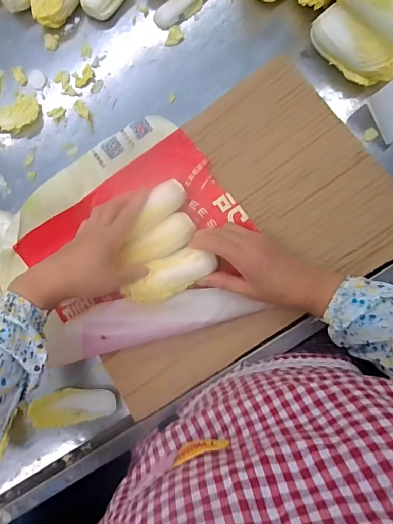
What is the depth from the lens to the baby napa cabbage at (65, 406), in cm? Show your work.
Edges: (26, 418), (115, 395)
True span across the view ~ 11.3 cm
Apparent span = sqrt((115 - 26)**2 + (418 - 395)**2) = 92 px
Focal length ~ 370 px
Depth = focal length * true span / apparent span = 370 * 11.3 / 92 = 45.4 cm
